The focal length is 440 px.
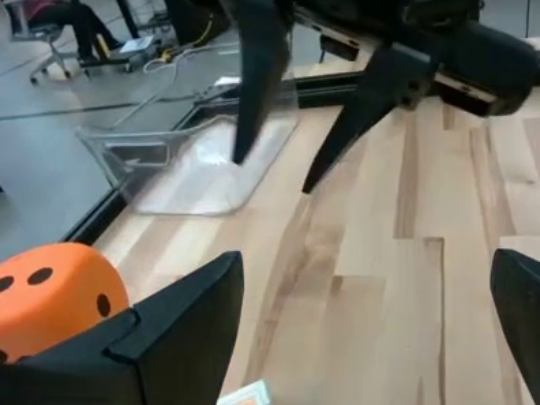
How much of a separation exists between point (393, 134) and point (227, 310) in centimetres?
45.5

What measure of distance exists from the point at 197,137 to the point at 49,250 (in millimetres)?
154

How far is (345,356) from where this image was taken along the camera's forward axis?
0.296m

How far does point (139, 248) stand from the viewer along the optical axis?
46.6 centimetres

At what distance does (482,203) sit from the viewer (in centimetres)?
37.3

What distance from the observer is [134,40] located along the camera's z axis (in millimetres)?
4321

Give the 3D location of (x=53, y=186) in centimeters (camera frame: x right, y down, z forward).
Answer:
(-123.1, -9.7, 272.8)

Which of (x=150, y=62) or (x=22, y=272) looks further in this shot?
(x=150, y=62)

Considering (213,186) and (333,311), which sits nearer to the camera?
(333,311)

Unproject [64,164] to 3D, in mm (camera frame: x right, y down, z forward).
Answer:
(-1257, -240, 2923)

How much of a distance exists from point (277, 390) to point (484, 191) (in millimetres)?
251

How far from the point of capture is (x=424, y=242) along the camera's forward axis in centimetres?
35.7

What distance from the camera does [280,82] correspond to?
8.65 inches

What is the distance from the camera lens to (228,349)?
98 mm

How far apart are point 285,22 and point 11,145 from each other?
373.2cm

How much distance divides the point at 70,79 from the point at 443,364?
4.767 metres

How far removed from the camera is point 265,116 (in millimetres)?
217

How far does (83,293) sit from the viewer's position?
1.070 ft

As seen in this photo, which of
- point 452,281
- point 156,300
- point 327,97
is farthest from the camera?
point 327,97

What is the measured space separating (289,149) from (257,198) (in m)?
0.099

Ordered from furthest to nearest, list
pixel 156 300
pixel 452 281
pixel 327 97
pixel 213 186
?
1. pixel 327 97
2. pixel 213 186
3. pixel 452 281
4. pixel 156 300

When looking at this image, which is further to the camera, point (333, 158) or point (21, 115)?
point (21, 115)

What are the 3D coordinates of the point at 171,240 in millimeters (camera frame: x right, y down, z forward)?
(-97, 38, 462)
